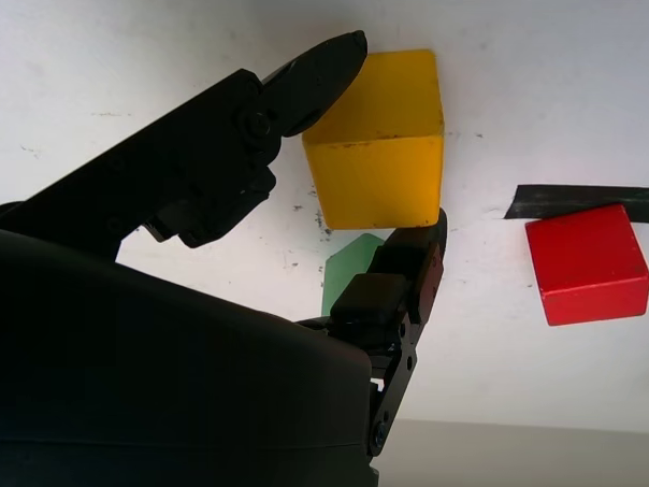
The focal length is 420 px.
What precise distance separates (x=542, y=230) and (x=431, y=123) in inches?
5.19

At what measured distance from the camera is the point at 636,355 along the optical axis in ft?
1.294

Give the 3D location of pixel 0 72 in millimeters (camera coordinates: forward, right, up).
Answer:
(186, -141, 74)

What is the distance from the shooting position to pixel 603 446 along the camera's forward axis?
0.749 meters

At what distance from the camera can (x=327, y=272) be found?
0.284 metres

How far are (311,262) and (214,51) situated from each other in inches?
6.29

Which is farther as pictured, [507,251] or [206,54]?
[507,251]

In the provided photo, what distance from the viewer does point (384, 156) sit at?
0.141m

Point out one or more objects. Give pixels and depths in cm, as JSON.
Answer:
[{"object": "yellow block", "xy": [378, 138], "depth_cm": 13.7}]

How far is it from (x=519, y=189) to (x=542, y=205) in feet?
0.067

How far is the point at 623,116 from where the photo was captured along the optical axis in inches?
6.89

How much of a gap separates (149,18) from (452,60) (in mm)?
116

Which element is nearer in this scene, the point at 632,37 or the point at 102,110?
the point at 632,37

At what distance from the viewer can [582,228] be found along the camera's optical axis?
0.722 feet

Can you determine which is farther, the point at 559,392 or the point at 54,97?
the point at 559,392

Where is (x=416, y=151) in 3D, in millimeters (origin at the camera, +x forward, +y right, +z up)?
(139, 30, 30)

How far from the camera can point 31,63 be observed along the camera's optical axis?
181mm

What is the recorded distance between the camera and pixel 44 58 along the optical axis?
0.584 ft
